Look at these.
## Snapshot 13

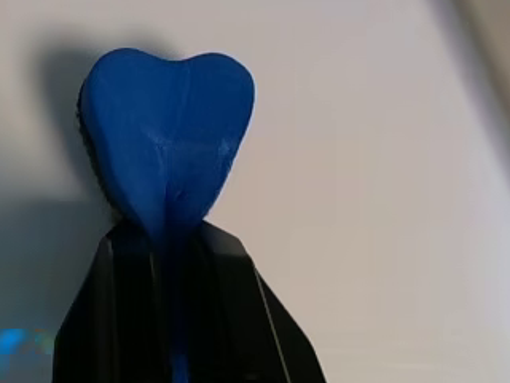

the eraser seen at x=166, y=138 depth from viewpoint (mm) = 128
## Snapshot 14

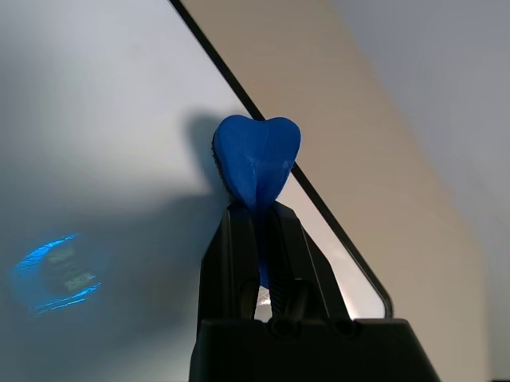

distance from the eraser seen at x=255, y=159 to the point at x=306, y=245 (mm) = 46
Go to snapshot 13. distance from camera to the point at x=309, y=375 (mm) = 91
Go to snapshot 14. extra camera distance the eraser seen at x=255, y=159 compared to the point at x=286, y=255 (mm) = 37
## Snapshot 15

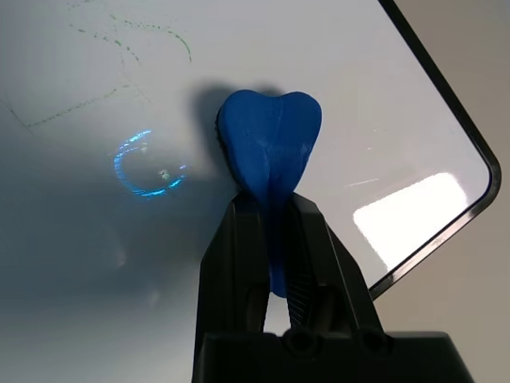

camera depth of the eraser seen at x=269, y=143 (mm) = 131
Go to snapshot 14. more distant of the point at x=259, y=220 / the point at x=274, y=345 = point at x=259, y=220
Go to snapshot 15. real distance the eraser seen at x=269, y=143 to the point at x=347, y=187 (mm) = 65
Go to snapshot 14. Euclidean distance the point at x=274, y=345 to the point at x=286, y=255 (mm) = 36
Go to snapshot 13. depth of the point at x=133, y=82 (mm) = 128
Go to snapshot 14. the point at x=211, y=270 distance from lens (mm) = 89
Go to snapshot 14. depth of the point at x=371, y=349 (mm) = 62
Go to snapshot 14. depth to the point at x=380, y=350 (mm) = 62
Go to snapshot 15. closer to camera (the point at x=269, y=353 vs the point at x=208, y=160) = point at x=269, y=353
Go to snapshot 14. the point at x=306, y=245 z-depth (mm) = 100
